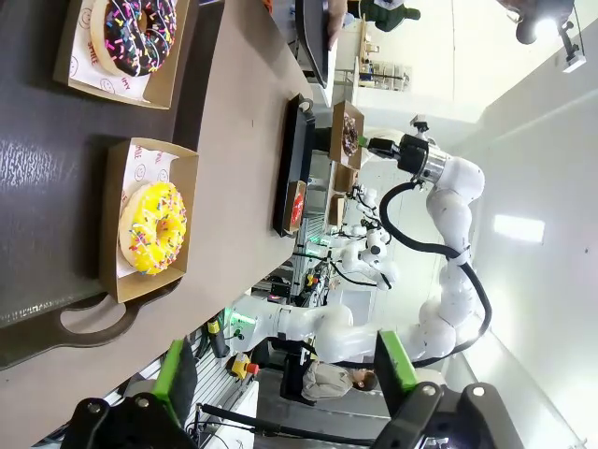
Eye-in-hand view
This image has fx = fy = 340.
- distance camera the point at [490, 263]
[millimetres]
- Looks like 3433 mm.
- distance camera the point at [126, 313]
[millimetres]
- Looks like 300 mm.
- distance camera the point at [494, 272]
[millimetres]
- Looks like 3280 mm.
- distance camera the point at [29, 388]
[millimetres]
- Looks like 195 mm.
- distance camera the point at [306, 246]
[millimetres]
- Looks like 2707 mm.
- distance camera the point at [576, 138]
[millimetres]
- Looks like 2017 mm.
